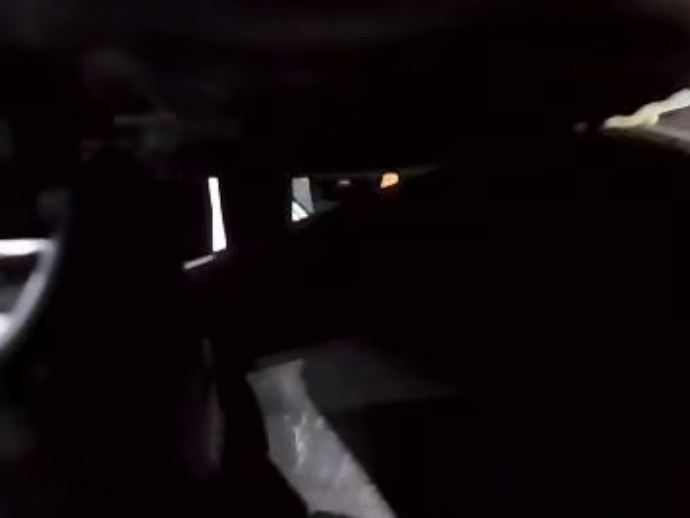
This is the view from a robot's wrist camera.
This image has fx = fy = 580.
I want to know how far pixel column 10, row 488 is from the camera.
0.055 meters
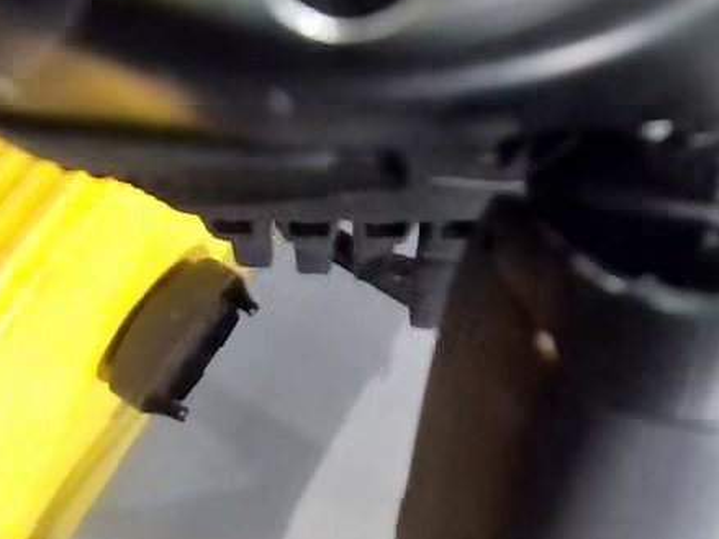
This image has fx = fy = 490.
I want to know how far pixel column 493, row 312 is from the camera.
0.055 meters
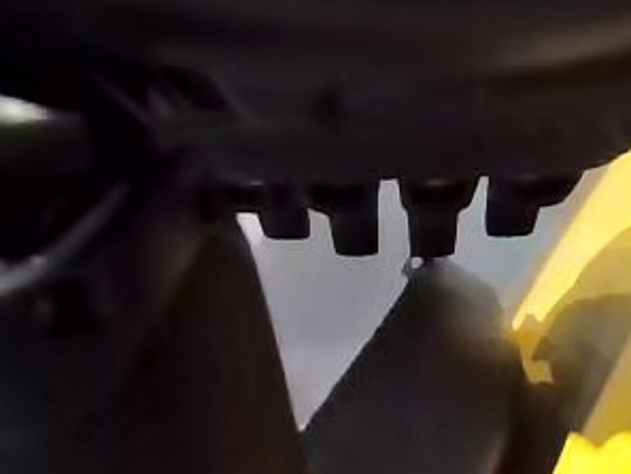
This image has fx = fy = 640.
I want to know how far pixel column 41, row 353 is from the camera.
0.049 meters
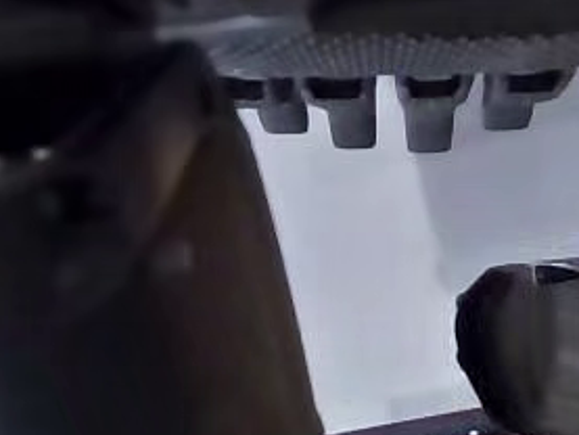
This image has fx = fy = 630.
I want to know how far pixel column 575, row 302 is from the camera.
0.303 meters
